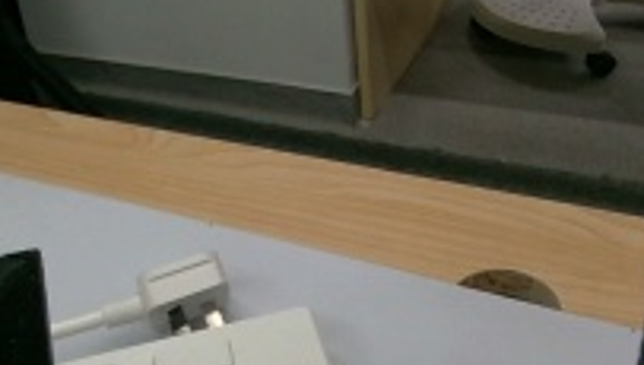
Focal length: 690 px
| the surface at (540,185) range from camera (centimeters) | 138.4 |
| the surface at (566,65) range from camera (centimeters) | 175.4 |
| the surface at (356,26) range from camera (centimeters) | 148.0 |
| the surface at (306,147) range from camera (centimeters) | 155.9 |
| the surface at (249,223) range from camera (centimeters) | 39.0 |
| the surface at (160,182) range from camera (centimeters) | 42.9 |
